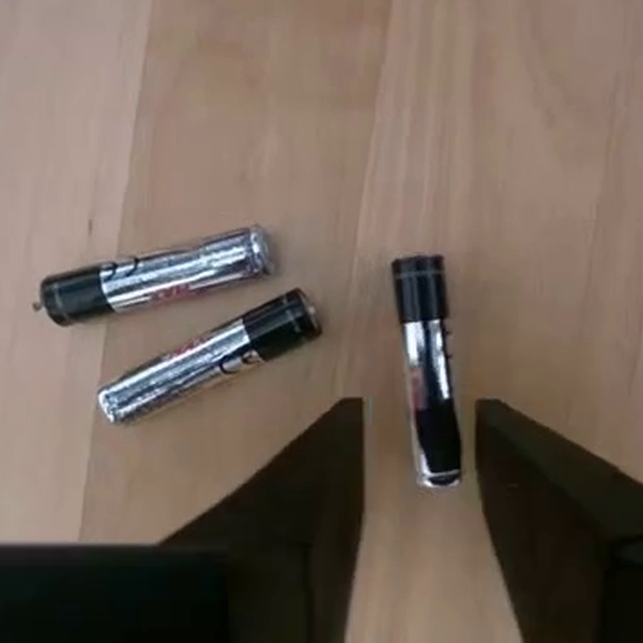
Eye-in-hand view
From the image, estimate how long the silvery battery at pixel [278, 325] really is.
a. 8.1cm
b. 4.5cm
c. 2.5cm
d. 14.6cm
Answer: b
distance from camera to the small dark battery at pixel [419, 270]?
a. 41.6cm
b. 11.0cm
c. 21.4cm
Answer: b
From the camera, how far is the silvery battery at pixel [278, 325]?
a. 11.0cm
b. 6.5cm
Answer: a
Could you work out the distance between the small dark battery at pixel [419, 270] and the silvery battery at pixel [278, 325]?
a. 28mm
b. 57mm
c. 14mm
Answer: a
